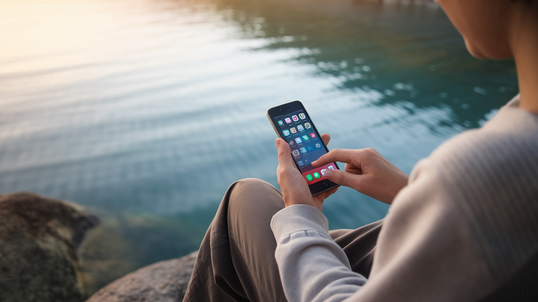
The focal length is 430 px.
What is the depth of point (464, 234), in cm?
39.8
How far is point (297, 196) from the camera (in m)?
0.694
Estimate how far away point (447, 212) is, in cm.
40.0
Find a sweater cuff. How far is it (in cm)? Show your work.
Position in the image: (298, 220)
Edges: (270, 223), (327, 218)
Apparent span = sqrt((327 - 270)**2 + (223 - 218)**2) = 57 px
True span ~ 8.5 cm
Distance = focal length * true span / apparent span = 430 * 8.5 / 57 = 64.1 cm
